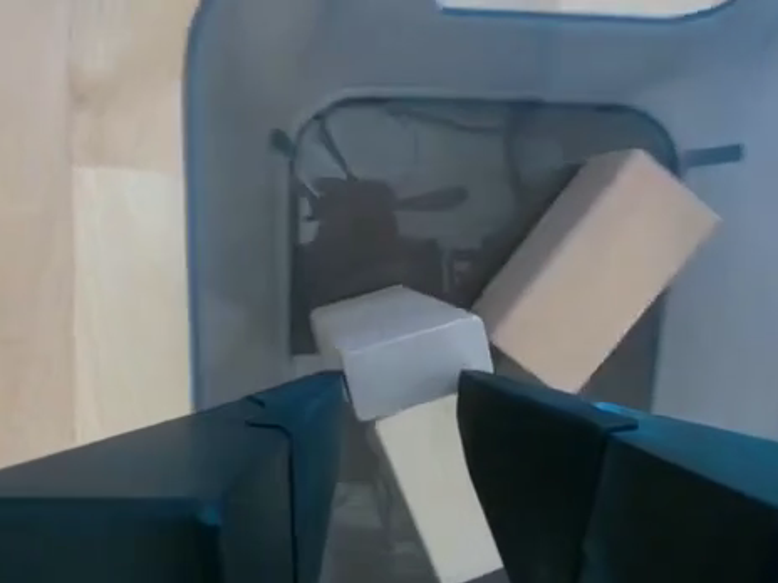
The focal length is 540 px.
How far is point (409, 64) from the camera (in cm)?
16.3
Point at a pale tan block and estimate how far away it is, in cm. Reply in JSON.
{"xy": [626, 225], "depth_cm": 14.0}
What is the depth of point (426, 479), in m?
0.162
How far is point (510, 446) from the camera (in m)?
0.084
